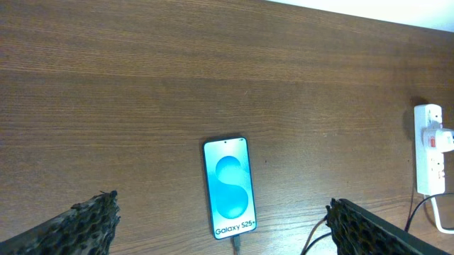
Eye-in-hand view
Prompt: Does the phone fit in 4 cm of space side to side? Return a boolean.
Response: false

Prompt: How long is the phone? (in cm)
Response: 15.6 cm

